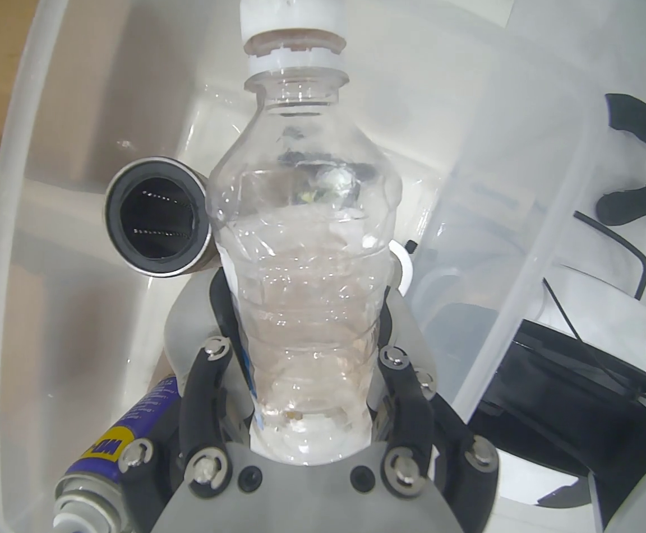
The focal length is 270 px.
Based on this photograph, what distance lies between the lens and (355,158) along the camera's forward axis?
3.29 inches

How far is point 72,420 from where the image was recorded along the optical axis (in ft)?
0.43

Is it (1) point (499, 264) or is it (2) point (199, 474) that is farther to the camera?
(1) point (499, 264)

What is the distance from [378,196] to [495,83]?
15.5 cm

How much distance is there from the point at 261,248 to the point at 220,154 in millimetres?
129

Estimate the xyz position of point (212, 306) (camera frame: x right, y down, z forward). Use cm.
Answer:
(-4.3, 1.5, 10.0)

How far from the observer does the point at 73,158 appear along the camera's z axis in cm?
10.5

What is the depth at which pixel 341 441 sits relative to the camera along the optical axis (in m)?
0.11

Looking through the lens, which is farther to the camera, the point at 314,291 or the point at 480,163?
the point at 480,163

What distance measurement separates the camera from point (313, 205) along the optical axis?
0.261 ft

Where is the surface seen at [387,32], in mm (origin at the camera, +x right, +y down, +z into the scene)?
(40, -148, 176)

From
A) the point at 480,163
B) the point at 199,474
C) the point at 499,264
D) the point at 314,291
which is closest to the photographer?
the point at 199,474

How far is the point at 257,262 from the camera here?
0.275 feet

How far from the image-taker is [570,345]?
59.4 cm

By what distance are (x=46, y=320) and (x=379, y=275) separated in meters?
0.15

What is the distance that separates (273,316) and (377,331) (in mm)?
43

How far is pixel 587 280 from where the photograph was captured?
585 millimetres

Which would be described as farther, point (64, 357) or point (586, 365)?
point (586, 365)

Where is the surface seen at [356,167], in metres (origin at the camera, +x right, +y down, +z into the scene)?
(0.010, -0.029, 0.083)

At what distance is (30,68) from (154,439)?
13.2 cm

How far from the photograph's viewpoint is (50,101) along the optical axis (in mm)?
90

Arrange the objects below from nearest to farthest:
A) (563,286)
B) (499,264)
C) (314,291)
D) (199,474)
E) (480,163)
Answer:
(199,474), (314,291), (499,264), (480,163), (563,286)

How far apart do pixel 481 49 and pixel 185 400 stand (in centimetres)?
25.0
